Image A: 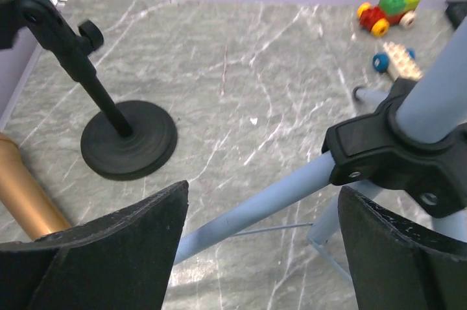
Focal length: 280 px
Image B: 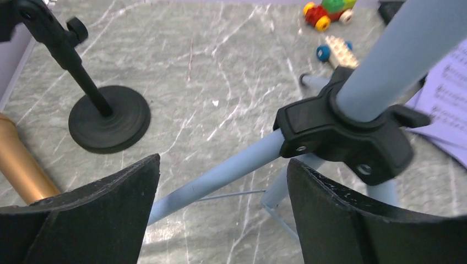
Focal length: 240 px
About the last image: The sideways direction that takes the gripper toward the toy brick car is right.
